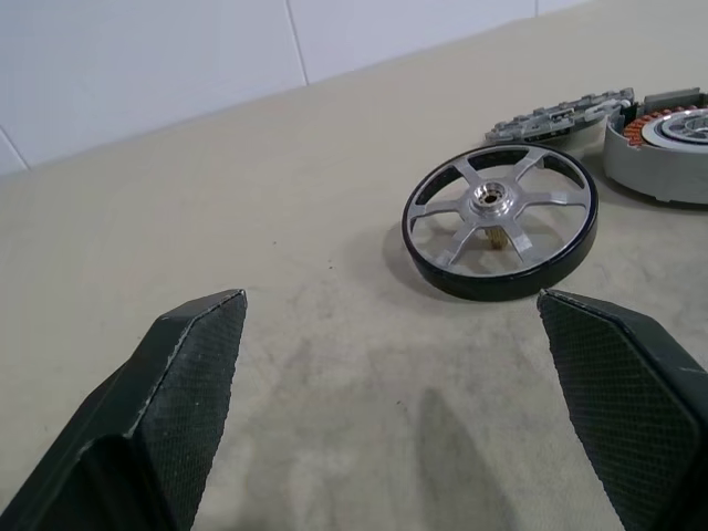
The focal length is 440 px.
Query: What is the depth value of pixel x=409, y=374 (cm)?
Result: About 17 cm.
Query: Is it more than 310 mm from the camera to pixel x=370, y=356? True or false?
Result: False.
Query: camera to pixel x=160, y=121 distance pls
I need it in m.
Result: About 0.58 m.
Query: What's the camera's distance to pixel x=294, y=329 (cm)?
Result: About 20 cm.
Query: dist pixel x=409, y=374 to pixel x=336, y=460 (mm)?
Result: About 43 mm.
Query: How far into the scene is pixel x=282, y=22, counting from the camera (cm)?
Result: About 56 cm.
